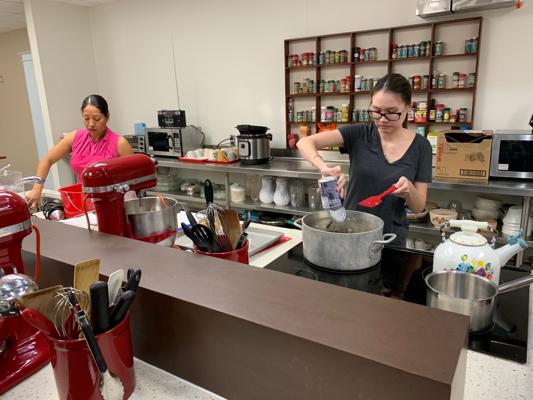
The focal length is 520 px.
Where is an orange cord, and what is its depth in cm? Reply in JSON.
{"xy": [37, 252], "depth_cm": 161.2}
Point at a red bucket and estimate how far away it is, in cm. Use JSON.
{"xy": [230, 254], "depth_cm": 169.5}
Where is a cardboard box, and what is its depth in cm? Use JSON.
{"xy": [463, 154], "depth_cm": 359.8}
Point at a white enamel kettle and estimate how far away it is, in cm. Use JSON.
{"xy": [474, 249], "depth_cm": 158.9}
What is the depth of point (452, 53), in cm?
406.9
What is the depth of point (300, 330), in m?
1.232
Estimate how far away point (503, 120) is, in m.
3.994
